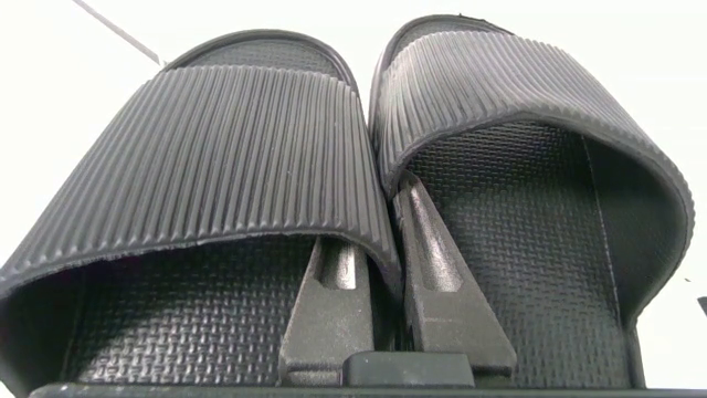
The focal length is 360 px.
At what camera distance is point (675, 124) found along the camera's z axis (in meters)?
0.33

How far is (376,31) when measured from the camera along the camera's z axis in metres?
0.41

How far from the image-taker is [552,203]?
0.16m

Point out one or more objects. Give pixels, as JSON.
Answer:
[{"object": "ribbed straps", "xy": [199, 155]}]

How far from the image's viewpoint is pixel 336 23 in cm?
41.4

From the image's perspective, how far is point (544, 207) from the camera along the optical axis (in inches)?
6.15

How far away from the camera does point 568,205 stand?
0.521 feet

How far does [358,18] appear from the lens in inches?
16.49

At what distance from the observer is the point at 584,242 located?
0.15 meters
